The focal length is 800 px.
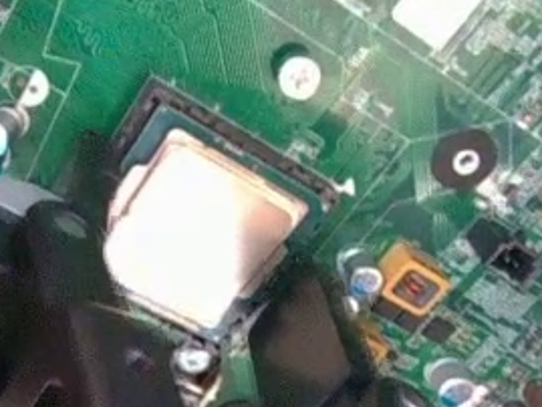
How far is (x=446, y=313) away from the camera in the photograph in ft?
0.571

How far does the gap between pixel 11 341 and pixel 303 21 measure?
0.245 feet

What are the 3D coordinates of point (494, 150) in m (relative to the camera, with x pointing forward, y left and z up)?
(0.158, -0.040, 0.009)

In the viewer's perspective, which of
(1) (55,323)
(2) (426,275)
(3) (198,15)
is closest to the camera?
(1) (55,323)

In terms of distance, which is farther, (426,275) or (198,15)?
(426,275)

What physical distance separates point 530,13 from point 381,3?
0.026 m

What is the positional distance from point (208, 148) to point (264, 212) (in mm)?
16

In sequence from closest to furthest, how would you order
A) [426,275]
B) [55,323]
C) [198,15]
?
[55,323]
[198,15]
[426,275]

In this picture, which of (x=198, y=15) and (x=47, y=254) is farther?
(x=198, y=15)

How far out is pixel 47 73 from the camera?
0.454 ft

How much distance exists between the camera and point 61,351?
8.6cm

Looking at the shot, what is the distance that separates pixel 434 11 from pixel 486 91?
0.060ft

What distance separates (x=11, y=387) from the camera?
0.310 ft

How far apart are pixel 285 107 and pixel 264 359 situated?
0.048m

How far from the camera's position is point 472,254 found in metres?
0.168

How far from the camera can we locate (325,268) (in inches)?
6.22

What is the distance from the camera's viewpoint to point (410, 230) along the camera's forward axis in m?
0.163

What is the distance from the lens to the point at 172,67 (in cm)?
14.2

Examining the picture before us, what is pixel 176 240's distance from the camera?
14.9 centimetres

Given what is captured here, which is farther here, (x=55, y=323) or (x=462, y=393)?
(x=462, y=393)

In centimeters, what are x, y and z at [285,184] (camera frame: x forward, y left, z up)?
(15.2, -0.2, 0.3)

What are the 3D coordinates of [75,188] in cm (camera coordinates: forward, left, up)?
(12.9, 3.2, 0.3)
